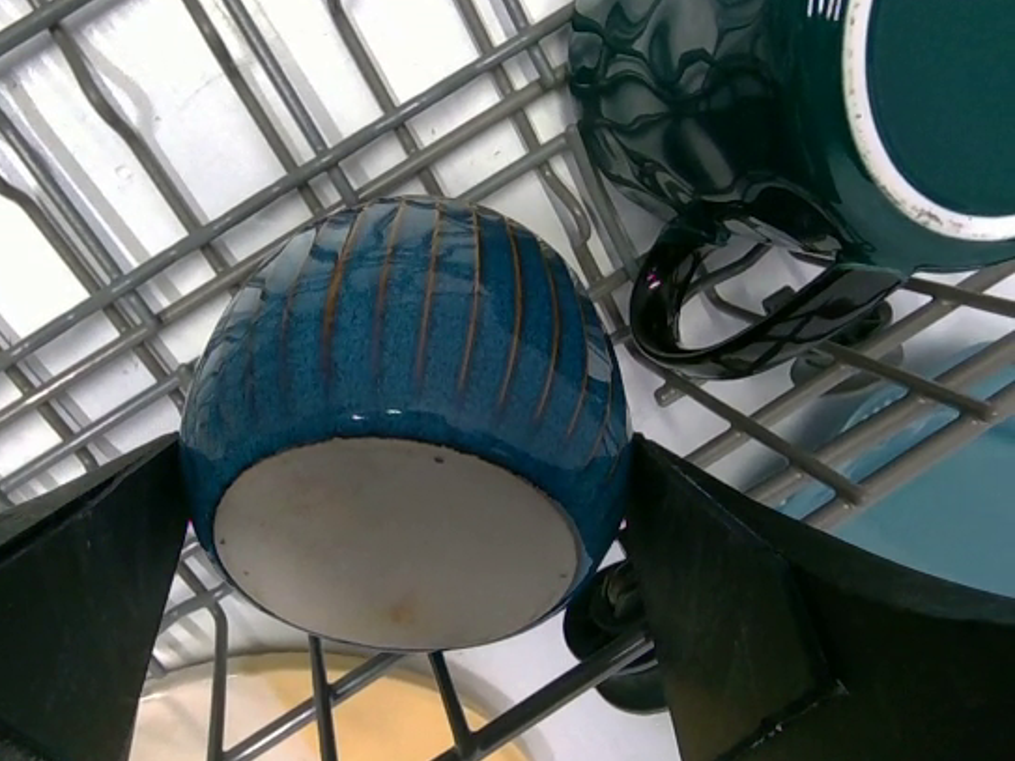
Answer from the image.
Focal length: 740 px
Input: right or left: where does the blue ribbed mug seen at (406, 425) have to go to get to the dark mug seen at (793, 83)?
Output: Right
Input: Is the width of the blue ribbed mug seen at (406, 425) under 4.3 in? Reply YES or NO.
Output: YES
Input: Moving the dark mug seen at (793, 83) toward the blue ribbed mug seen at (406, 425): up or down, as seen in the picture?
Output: Down
